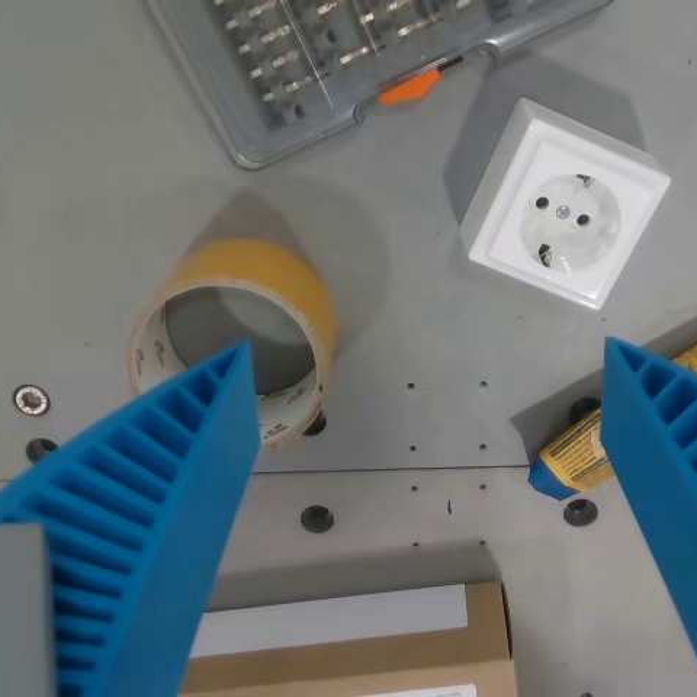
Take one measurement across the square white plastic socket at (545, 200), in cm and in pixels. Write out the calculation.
Real size ≈ 6.9 cm
Endpoints: (485, 173), (636, 241)
Apparent size = sqrt((636 - 485)^2 + (241 - 173)^2) = 166 px
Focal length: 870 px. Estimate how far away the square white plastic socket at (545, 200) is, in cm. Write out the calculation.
Depth = focal length * real size / apparent size = 870 * 6.9 / 166 = 36.2 cm
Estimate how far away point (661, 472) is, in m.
0.124
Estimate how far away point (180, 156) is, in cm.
38.3
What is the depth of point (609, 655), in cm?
51.4
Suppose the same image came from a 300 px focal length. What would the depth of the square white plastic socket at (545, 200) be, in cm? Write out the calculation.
Depth = focal length * real size / apparent size = 300 * 6.9 / 166 = 12.5 cm
